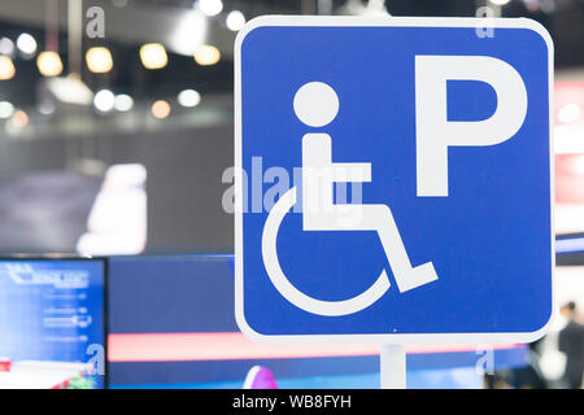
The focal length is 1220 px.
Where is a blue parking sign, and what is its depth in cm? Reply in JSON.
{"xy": [393, 178], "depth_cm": 167.8}
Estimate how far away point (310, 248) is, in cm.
167.0
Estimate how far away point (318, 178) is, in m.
1.66
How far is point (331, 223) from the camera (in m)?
1.66
